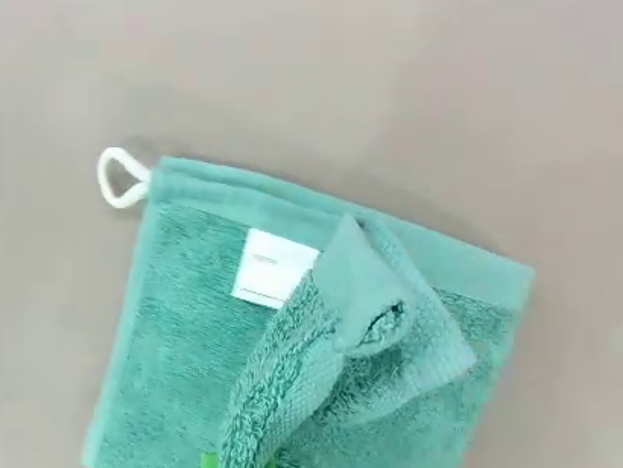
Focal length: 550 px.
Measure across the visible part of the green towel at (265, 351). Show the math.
Real size ≈ 18.2 cm
Opposite edges: (126, 301), (473, 427)
Apparent size = √((473 - 126)² + (427 - 301)²) = 369 px
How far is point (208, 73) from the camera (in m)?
0.24
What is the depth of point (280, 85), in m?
0.24
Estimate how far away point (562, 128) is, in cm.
21.6
